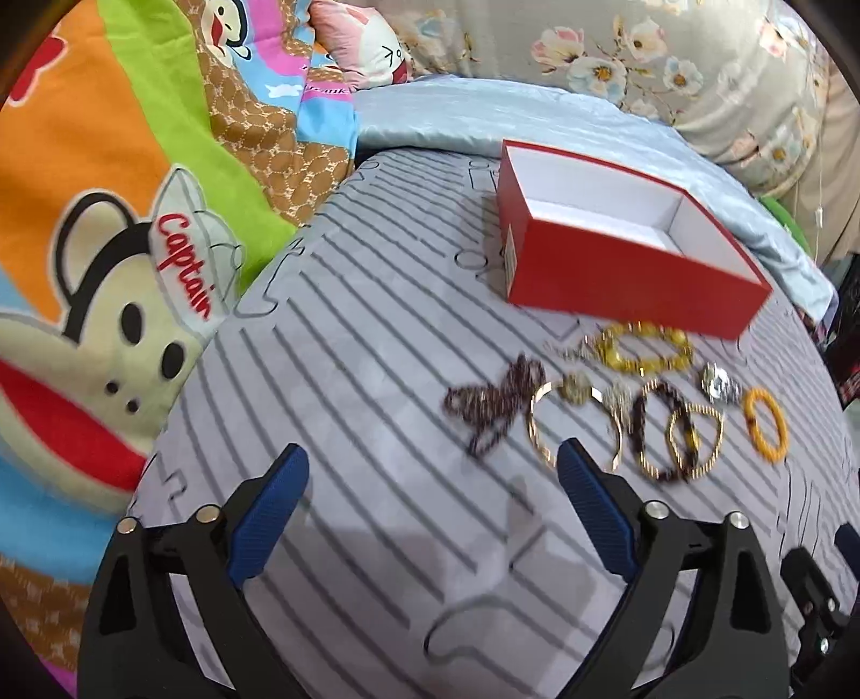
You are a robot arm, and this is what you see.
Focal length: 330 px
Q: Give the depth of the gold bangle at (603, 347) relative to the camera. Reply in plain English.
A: Close to 20.3cm.
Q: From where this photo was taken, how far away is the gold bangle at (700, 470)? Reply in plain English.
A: Somewhere near 14.6cm.
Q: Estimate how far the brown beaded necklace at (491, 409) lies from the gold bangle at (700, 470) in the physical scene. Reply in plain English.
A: About 14.7cm apart.
